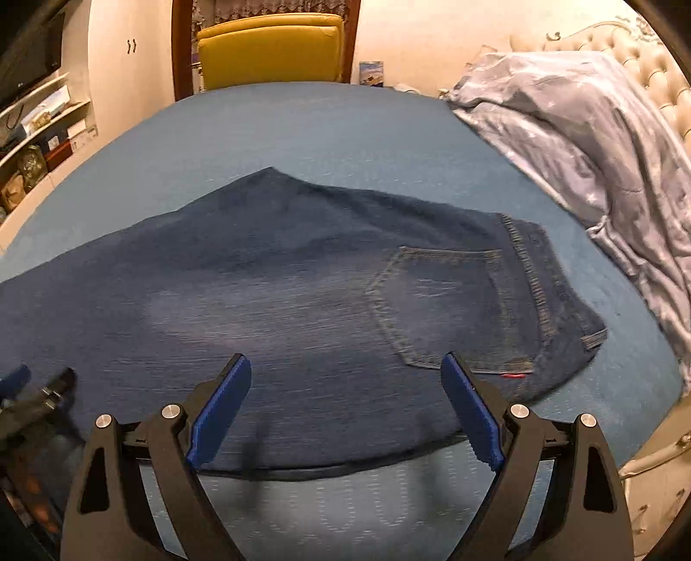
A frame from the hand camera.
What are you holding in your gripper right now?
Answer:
Nothing, the gripper is open
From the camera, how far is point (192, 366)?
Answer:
around 16.9 cm
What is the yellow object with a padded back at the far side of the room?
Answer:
It is a yellow upholstered chair.
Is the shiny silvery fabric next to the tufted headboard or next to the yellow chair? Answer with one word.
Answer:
Headboard
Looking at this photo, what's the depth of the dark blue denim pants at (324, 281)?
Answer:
around 23.0 cm
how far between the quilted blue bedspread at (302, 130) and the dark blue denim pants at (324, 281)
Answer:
around 46.4 cm
